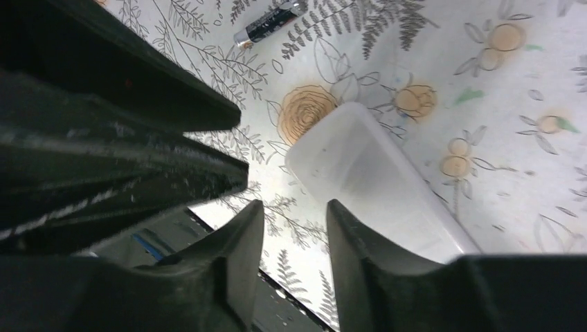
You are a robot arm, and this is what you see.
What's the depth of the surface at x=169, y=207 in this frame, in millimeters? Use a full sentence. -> The surface at x=169, y=207 has a depth from the camera of 113 millimeters.
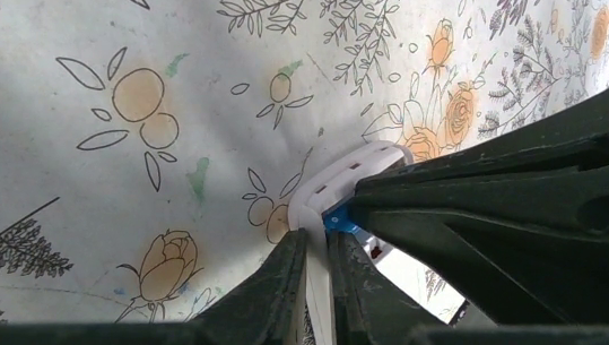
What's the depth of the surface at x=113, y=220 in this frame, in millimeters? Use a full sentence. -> The surface at x=113, y=220 has a depth from the camera of 113 millimeters.
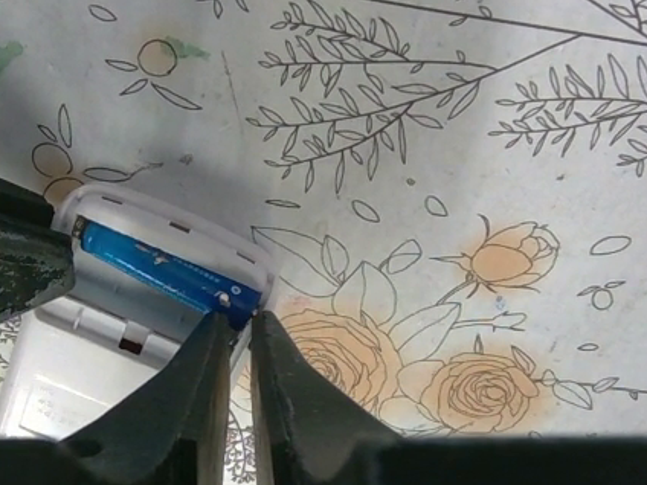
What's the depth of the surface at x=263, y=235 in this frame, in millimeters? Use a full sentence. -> The surface at x=263, y=235 has a depth from the camera of 157 millimeters.
